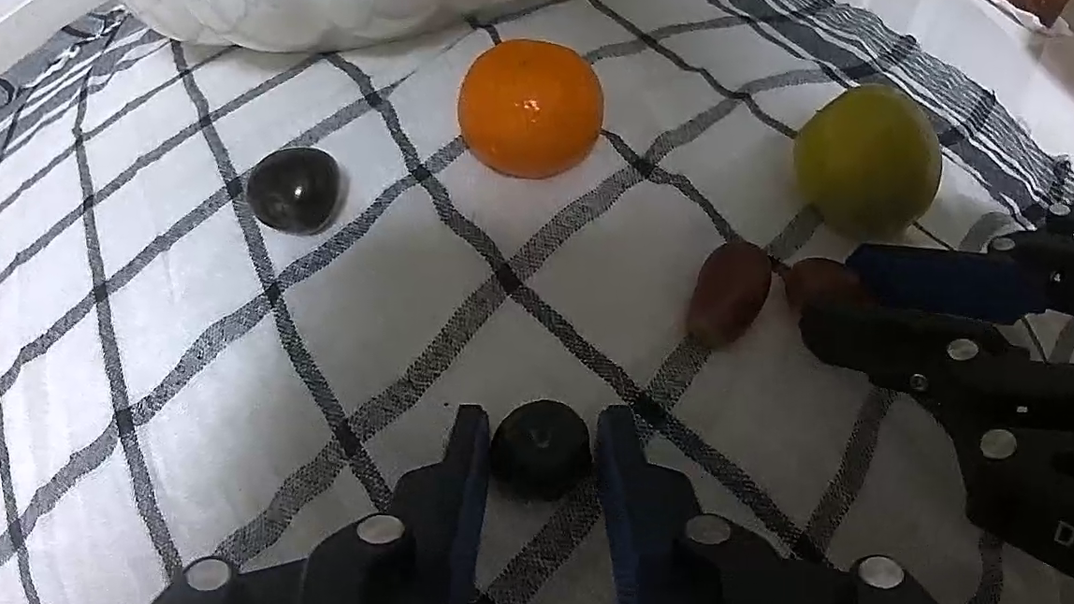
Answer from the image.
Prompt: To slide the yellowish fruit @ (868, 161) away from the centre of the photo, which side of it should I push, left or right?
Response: left

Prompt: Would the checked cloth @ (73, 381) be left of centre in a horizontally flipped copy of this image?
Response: no

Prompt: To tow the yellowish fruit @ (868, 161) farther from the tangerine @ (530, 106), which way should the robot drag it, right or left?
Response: right

